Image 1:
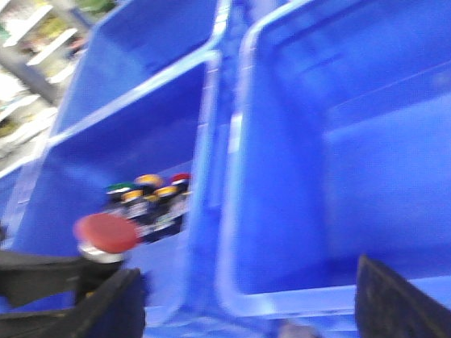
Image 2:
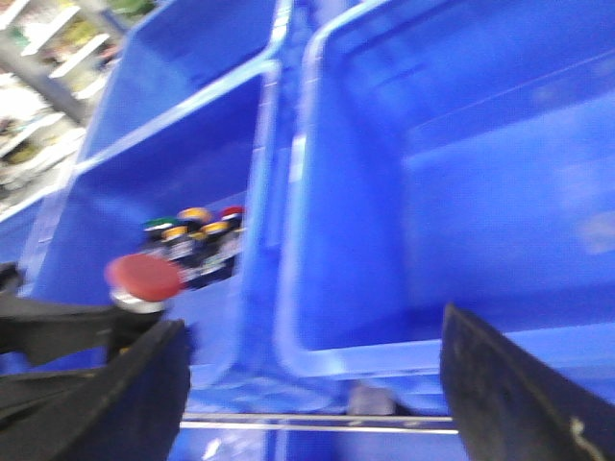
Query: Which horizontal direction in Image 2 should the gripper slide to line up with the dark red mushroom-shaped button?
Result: Left
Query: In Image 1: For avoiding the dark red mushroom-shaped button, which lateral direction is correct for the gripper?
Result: Right
